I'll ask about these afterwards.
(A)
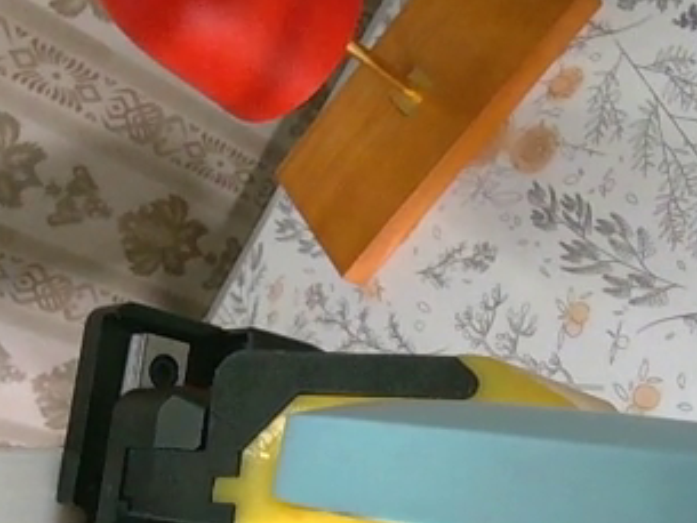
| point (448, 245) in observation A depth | 51.3 centimetres |
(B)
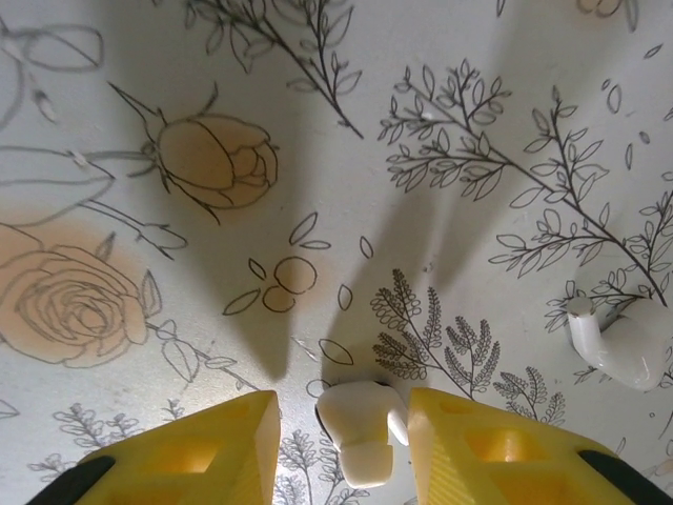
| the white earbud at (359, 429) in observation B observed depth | 9.2 centimetres |
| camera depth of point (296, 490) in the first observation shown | 7.7 centimetres |
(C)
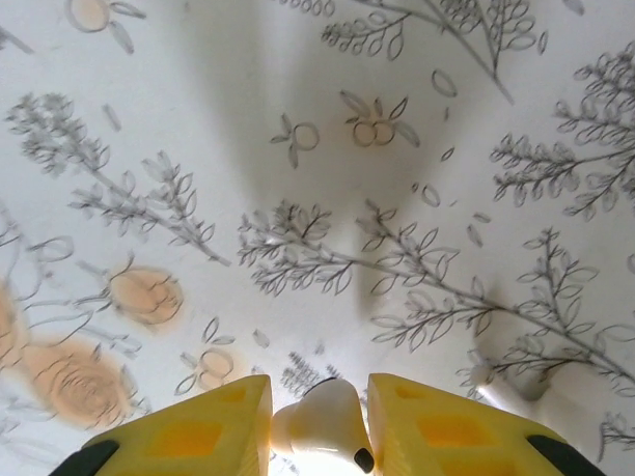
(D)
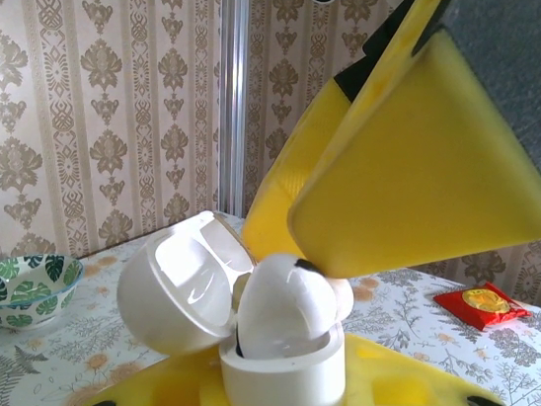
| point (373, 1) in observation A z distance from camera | 71.5 centimetres |
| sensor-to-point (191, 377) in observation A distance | 15.6 centimetres |
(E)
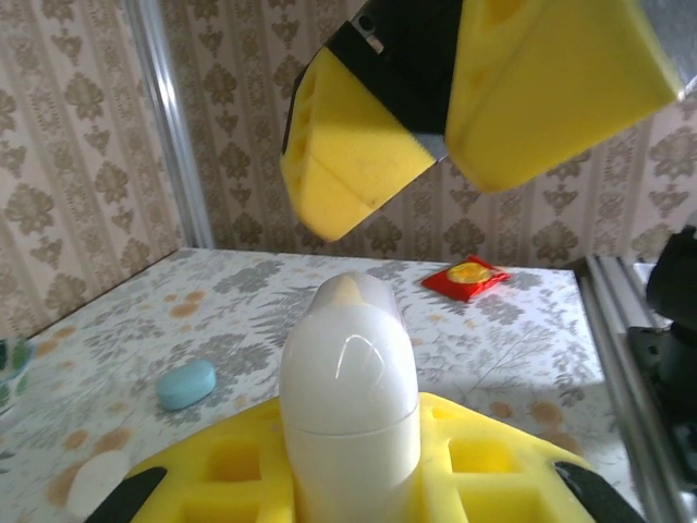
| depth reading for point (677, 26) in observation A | 45.4 centimetres |
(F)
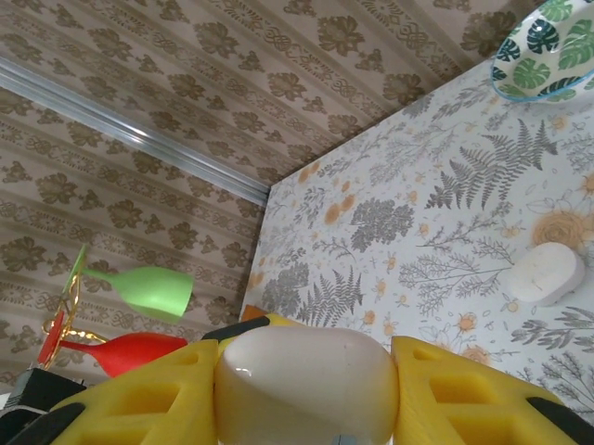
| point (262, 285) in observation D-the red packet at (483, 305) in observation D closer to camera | point (262, 285) in observation D |
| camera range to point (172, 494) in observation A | 12.6 centimetres |
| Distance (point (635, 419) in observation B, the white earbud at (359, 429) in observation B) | 10.7 centimetres |
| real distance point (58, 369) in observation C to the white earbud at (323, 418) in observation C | 7.9 centimetres |
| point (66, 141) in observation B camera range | 6.1 centimetres |
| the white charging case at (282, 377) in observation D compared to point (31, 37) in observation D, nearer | the white charging case at (282, 377) in observation D |
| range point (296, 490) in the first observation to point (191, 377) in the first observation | 8.3 centimetres |
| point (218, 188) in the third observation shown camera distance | 9.4 centimetres |
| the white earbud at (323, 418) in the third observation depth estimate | 8.8 centimetres |
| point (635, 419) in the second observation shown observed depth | 13.7 centimetres |
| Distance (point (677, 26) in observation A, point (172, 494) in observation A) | 40.9 centimetres |
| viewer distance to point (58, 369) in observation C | 11.3 centimetres |
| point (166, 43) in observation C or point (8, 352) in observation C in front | point (166, 43) in observation C |
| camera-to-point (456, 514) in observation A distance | 6.6 centimetres |
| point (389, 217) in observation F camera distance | 52.4 centimetres |
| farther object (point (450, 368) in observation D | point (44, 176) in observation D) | point (44, 176) in observation D |
